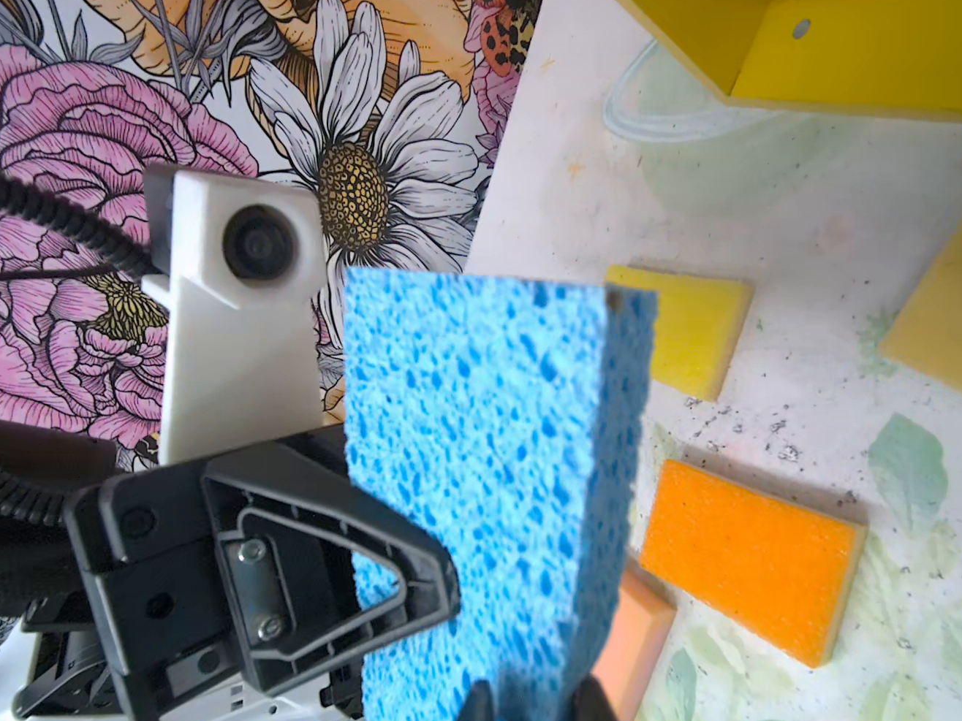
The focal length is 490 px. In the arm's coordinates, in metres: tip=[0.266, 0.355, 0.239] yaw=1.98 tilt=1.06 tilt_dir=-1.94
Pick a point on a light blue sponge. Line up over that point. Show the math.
Light blue sponge: pixel (496, 372)
Where the gripper would land: (528, 705)
Offset right in the image ≈ 0.012 m, ignoring height (the point only appears left of the landing spot because of the viewpoint)
Offset up in the image ≈ 0.056 m
Image right, in the arm's axes = (cos(yaw), sin(yaw)) = (cos(1.98), sin(1.98)) = (-0.398, 0.917)
Image up, in the arm's axes = (-sin(yaw), cos(yaw)) = (-0.917, -0.398)
Move = offset right * image right + offset up * image up = 0.012 * (-0.398, 0.917) + 0.056 * (-0.917, -0.398) = (-0.056, -0.011) m
New position = tip + move = (0.266, 0.355) + (-0.056, -0.011) = (0.210, 0.344) m
Distance to move = sqrt((-0.056)^2 + (-0.011)^2) = 0.057 m
Lined up already (within 0.02 m)? 0.057 >= 0.02, so no
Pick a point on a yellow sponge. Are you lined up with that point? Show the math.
Yellow sponge: pixel (701, 304)
Where the gripper would land: (528, 705)
Offset right in the image ≈ -0.080 m, ignoring height (the point only appears right of the landing spot because of the viewpoint)
Offset up in the image ≈ 0.160 m
Image right, in the arm's axes = (cos(yaw), sin(yaw)) = (cos(1.98), sin(1.98)) = (-0.398, 0.917)
Image up, in the arm's axes = (-sin(yaw), cos(yaw)) = (-0.917, -0.398)
Move = offset right * image right + offset up * image up = -0.080 * (-0.398, 0.917) + 0.160 * (-0.917, -0.398) = (-0.115, -0.137) m
New position = tip + move = (0.266, 0.355) + (-0.115, -0.137) = (0.151, 0.218) m
Distance to move = sqrt((-0.115)^2 + (-0.137)^2) = 0.179 m
Lined up (within 0.02 m)? 0.179 >= 0.02, so no
